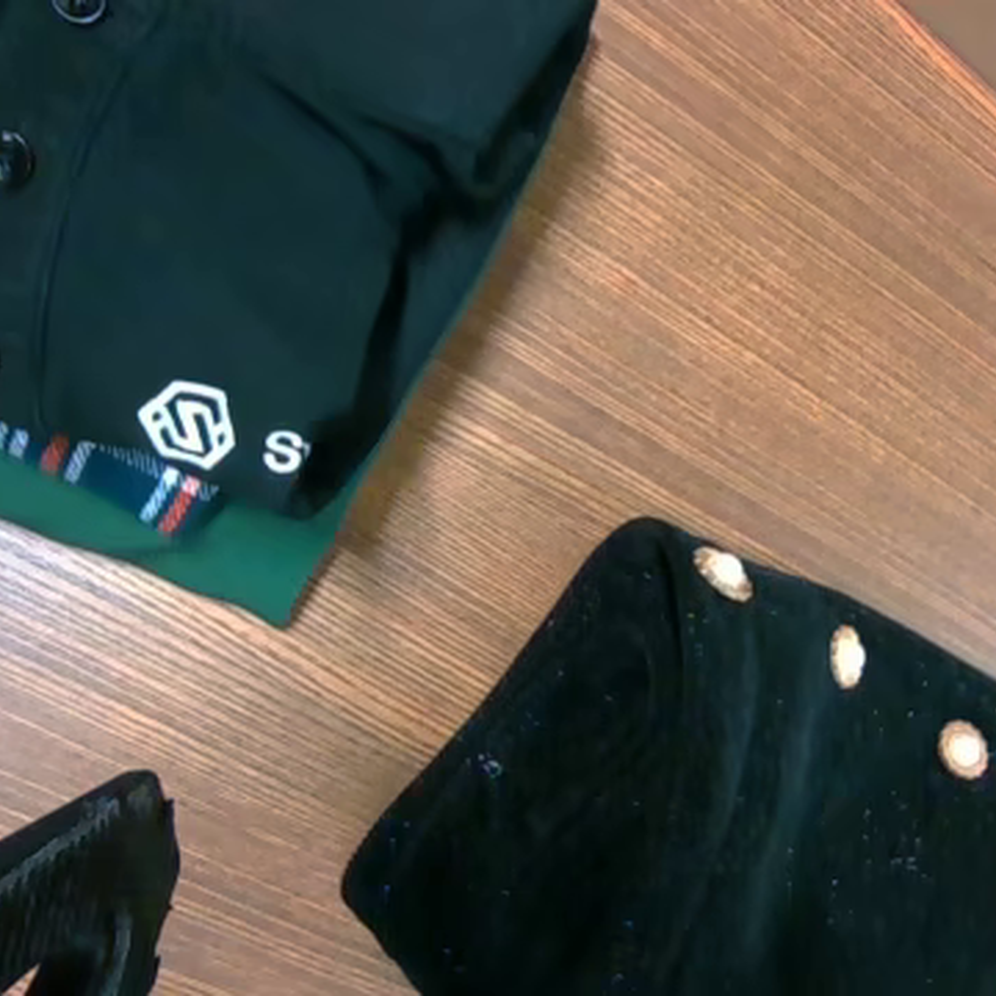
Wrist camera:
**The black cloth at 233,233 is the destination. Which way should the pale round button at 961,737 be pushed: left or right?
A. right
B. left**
B

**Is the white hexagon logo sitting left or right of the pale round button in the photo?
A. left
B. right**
A

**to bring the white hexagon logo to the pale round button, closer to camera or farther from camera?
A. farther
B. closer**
A

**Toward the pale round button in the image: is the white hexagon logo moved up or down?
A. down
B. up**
A

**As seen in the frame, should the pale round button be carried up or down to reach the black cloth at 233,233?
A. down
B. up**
B

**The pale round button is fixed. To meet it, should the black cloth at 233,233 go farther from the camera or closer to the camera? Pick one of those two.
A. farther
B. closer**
A

